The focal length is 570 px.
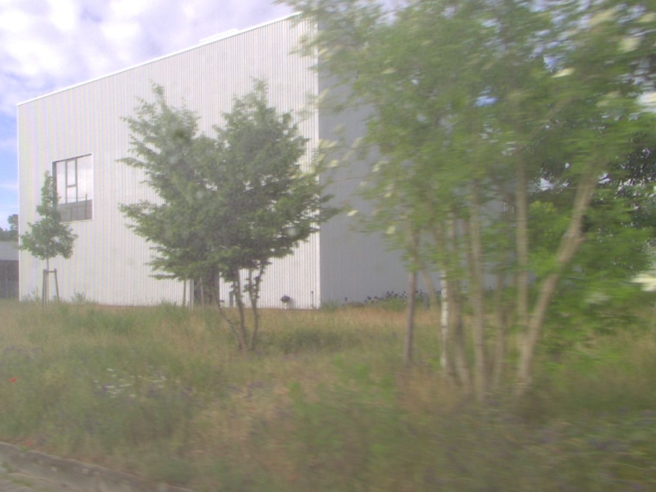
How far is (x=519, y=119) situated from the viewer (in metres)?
4.04

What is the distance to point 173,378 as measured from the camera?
6088mm

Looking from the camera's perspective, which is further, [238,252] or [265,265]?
[265,265]

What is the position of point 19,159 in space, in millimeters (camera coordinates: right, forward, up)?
(-22837, 40294, 6258)

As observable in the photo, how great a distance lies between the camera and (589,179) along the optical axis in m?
3.96

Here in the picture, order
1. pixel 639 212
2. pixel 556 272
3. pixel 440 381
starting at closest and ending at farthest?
pixel 639 212, pixel 556 272, pixel 440 381

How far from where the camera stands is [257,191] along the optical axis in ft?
30.6

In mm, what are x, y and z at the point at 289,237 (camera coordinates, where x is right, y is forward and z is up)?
(-619, 8900, 123)

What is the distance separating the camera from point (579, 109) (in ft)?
12.8

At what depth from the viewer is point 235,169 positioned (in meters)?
8.53

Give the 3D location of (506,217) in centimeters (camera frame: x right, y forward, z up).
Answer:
(135, 470, 20)

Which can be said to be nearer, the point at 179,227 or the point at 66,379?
the point at 66,379

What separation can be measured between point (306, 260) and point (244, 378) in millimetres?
22245

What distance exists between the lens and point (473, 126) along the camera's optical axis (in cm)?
434

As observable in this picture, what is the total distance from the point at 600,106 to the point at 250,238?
593 centimetres

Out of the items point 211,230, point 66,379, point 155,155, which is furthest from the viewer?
point 155,155

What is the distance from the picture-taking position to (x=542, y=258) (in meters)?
4.13

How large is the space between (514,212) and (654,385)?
89.9 inches

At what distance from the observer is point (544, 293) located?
4.29 metres

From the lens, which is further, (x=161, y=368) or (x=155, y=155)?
(x=155, y=155)

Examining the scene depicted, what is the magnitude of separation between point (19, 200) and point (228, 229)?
38.4 m

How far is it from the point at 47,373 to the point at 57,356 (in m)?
0.81

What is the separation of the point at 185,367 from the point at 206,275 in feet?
6.25
